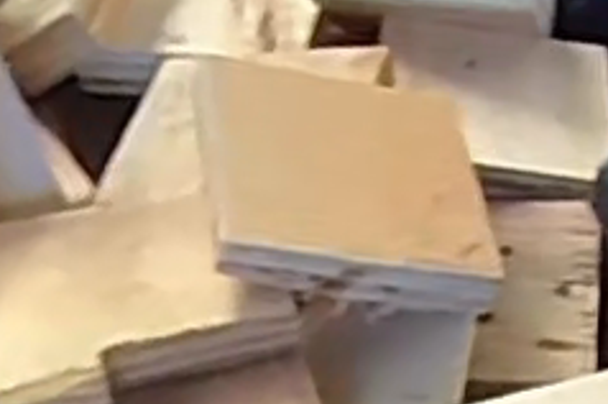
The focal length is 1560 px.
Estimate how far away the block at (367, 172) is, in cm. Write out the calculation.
Edge pixels: (203, 165), (489, 217)
Actual size ~ 9.3 cm
Size in pixels = sqrt((489 - 203)**2 + (217 - 165)**2) = 291 px
Distance from the camera = focal length * actual size / size in pixels = 1560 * 9.3 / 291 = 49.9 cm
